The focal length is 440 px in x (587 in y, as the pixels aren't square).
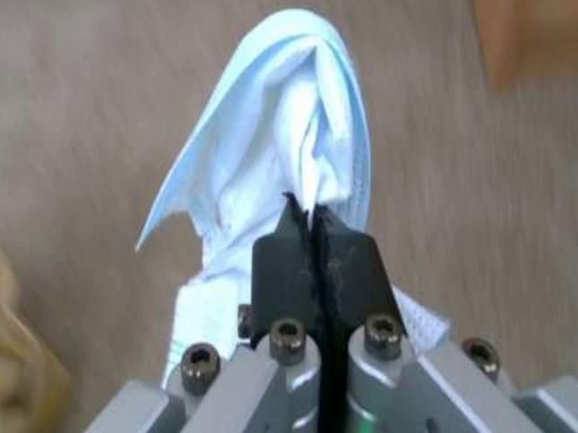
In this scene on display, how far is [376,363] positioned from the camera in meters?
0.09

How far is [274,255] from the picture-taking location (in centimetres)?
11.5

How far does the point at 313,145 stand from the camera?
126 millimetres

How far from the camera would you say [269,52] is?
0.13 metres

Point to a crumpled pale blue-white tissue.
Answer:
(284, 137)

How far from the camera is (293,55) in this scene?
125 mm
